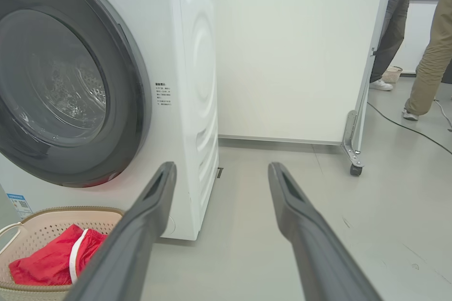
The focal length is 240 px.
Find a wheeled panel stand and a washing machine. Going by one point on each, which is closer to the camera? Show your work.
Wheeled panel stand: at (352, 117), depth: about 94.7 cm
Washing machine: at (79, 52), depth: about 43.9 cm
Compare the depths: 43.9 < 94.7
Closer: washing machine
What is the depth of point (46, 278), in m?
0.483
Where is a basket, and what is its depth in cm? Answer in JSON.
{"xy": [34, 299], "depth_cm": 43.8}
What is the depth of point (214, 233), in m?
0.695
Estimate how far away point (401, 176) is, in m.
0.903
